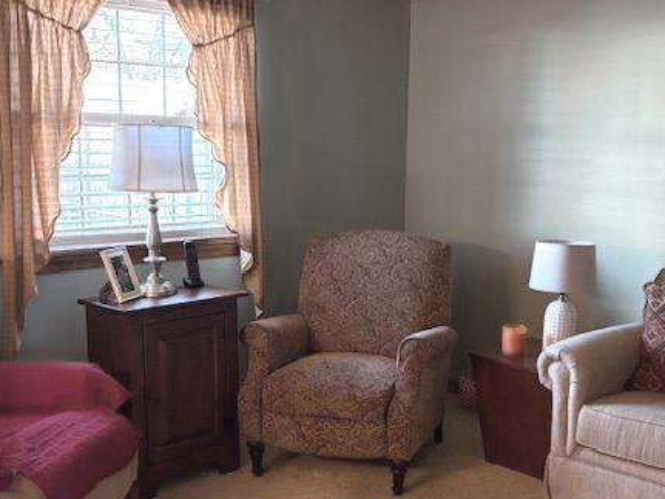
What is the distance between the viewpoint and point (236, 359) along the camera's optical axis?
3640mm

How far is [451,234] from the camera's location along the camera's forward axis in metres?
4.69

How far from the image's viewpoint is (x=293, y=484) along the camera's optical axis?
138 inches

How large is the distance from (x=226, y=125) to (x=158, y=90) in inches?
12.7

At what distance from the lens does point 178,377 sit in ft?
11.2

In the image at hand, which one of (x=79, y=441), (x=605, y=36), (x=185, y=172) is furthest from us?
(x=605, y=36)

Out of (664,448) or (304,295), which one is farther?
(304,295)

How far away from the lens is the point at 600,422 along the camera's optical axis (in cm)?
305

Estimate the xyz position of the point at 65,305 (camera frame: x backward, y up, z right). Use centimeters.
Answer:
(-360, -23, -108)

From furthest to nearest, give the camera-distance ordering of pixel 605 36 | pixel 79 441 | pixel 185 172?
pixel 605 36, pixel 185 172, pixel 79 441

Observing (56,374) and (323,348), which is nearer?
(56,374)

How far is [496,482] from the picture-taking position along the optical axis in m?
3.53

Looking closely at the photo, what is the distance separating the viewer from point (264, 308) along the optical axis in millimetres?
4311

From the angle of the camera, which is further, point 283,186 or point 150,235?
point 283,186

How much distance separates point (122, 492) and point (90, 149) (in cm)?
146

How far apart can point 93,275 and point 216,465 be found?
0.94 metres

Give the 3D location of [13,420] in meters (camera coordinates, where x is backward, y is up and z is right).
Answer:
(-2.82, -0.55, -1.02)

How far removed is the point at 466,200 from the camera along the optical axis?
15.1 feet

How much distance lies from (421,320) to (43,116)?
1.74 meters

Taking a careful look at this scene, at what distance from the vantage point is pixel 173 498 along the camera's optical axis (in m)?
3.39

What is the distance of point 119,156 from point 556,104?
6.83 ft

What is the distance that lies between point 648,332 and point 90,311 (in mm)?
2142

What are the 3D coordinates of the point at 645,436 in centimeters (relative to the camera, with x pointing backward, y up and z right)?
(-292, -64, 107)
